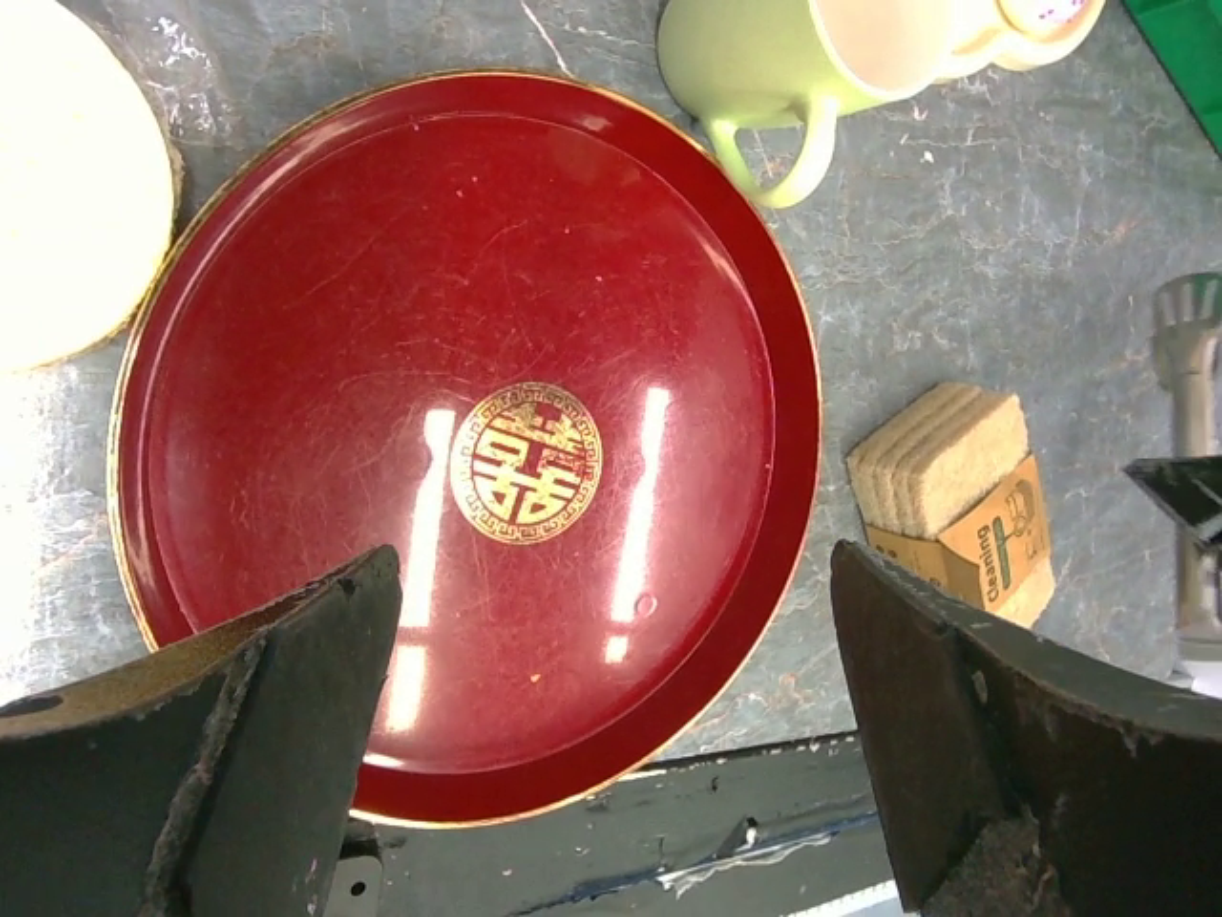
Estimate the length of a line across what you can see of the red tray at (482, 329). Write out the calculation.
Physical size ≈ 30.0 cm
Opposite edges: (201, 215), (746, 654)
Size in pixels = √((746 − 201)² + (654 − 215)²) = 700 px
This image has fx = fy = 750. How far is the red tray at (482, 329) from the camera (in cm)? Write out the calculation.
Depth = focal length × physical size ÷ size in pixels = 750 × 30.0 ÷ 700 = 32.1 cm
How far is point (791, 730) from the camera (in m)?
0.446
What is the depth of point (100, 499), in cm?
24.6
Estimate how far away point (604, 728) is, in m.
0.364
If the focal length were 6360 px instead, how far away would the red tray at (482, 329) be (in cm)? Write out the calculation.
Depth = focal length × physical size ÷ size in pixels = 6360 × 30.0 ÷ 700 = 272.6 cm
